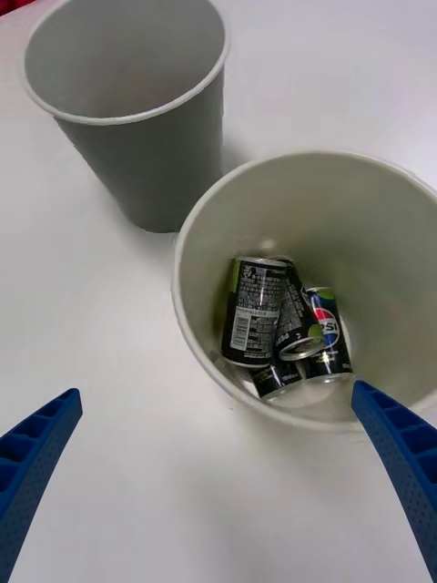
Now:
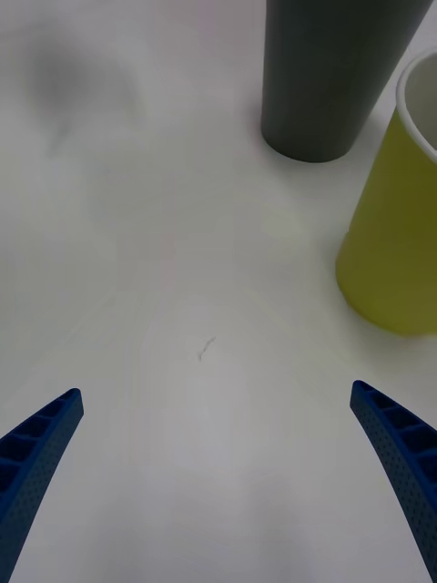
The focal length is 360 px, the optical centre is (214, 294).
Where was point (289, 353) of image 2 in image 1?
[194, 467]
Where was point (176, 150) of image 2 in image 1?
[41, 264]
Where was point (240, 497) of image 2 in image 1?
out of view
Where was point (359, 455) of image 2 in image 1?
[277, 552]
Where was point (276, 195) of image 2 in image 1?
[152, 285]
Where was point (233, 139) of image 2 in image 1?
[97, 228]
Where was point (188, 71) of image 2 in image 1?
[34, 154]
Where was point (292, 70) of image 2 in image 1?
[114, 174]
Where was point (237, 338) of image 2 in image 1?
[142, 467]
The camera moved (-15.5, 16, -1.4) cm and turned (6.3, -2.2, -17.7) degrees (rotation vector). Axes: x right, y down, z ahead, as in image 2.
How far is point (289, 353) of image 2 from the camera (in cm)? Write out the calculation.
Same point in image 1: (194, 467)
Lens distortion: small
With the camera's turn undone = (194, 467) rotated by (-6.3, 2.2, 17.7) degrees = (146, 504)
Parallax in y = 504 - 353 = 151 px
Pixels from centre = 504 - 294 = 210 px
Depth = (focal length × move down - pixels from centre × move ahead) / parallax = (360 × 16 - 210 × (-1.4)) / 151 = (5760 - (-294)) / 151 = 6054 / 151 = 40.1 cm
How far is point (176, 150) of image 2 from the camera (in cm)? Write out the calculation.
Same point in image 1: (41, 264)
Lens distortion: small
With the camera's turn undone = (41, 264) rotated by (-6.3, 2.2, 17.7) degrees = (70, 256)
Parallax in x = 70 - 176 = -106 px
Pixels from centre = 70 - 214 = -144 px
Depth = (focal length × move right - pixels from centre × move ahead) / parallax = (360 × (-15.5) - (-144) × (-1.4)) / (-106) = (-5580 - 201.6) / (-106) = -5781.6 / (-106) = 54.5 cm
